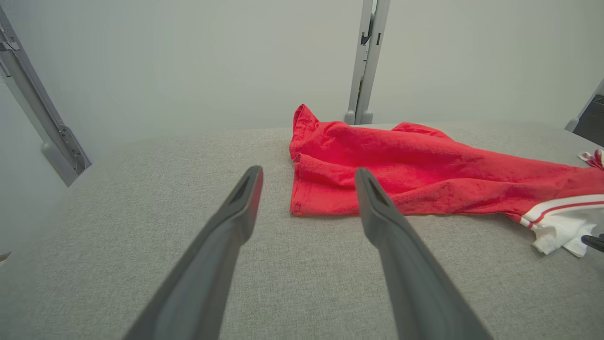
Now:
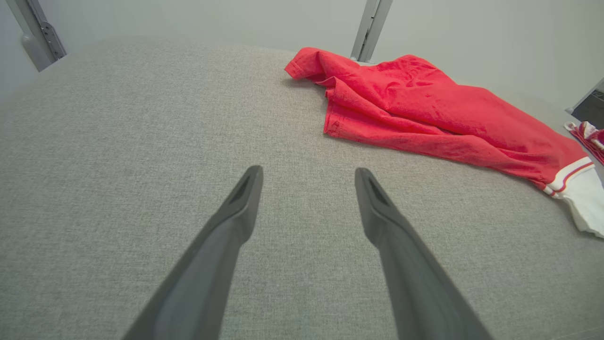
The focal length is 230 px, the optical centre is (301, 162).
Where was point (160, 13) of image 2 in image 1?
[167, 103]
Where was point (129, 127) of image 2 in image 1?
[155, 259]
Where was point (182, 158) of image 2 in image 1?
hidden
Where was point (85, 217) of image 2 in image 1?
out of view
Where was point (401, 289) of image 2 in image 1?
on the gripper
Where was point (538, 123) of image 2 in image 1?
[556, 173]
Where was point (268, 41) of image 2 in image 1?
[269, 111]
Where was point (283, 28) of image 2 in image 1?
[281, 97]
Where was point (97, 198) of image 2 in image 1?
out of view
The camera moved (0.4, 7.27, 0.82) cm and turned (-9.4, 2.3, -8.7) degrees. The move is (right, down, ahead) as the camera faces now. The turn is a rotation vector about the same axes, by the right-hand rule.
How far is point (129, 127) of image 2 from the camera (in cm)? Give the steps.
In image 1: (155, 259)
Lens distortion: small
Corrected for the turn = (155, 259) rotated by (9.4, -2.3, 8.7) degrees = (139, 196)
Shift in y = 196 - 127 = 69 px
Pixels from centre = 196 - 162 = 34 px
Depth = (focal length · move down - pixels from centre · move ahead) / shift = (230 · 7.27 - 34 · 0.82) / 69 = (1672.1 - 27.88) / 69 = 1644.22 / 69 = 23.8 cm
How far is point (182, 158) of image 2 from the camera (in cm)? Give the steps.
In image 1: hidden, so can't triangulate
Depth by eye ≈ 21.4 cm
